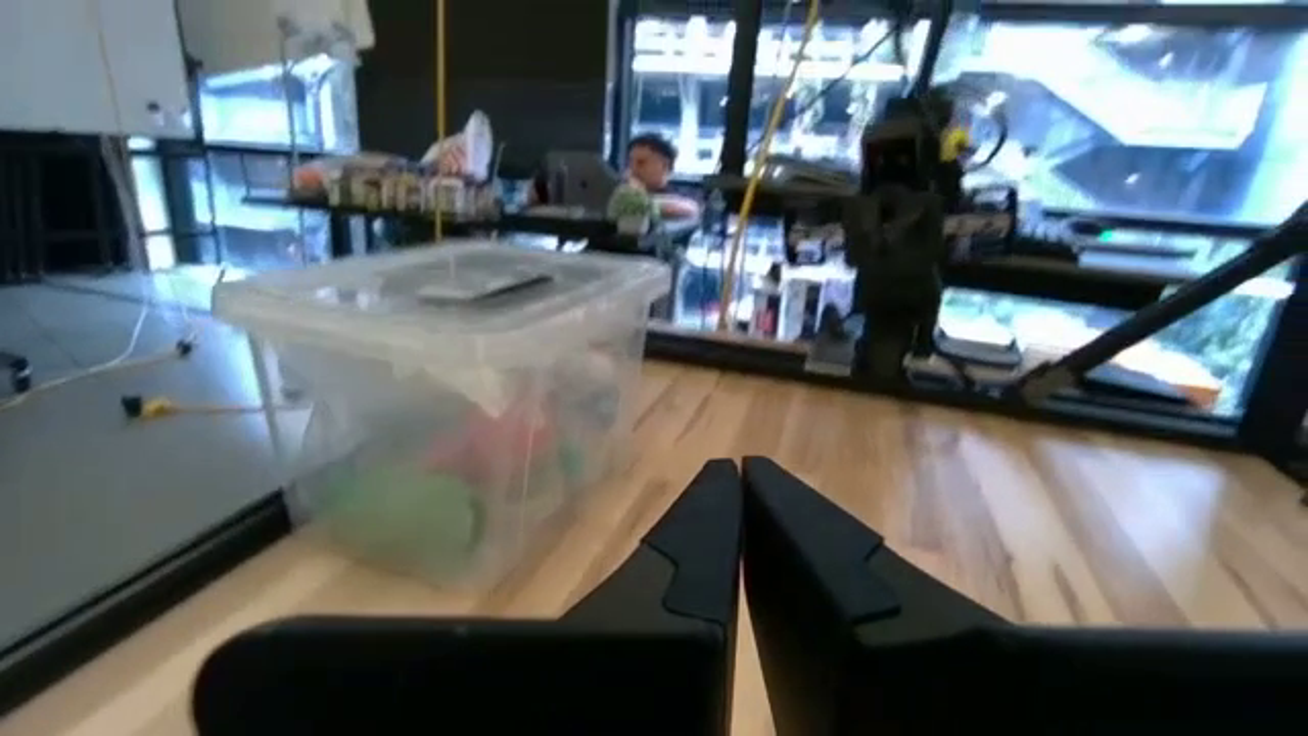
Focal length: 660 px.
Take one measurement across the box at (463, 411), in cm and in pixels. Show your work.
Real size: about 26.7 cm
Opposite edges: (260, 389), (630, 430)
Apparent size = sqrt((630 - 260)^2 + (430 - 389)^2) = 372 px
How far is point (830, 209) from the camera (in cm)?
56.5
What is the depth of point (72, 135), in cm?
376.2
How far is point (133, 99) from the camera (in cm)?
373.9
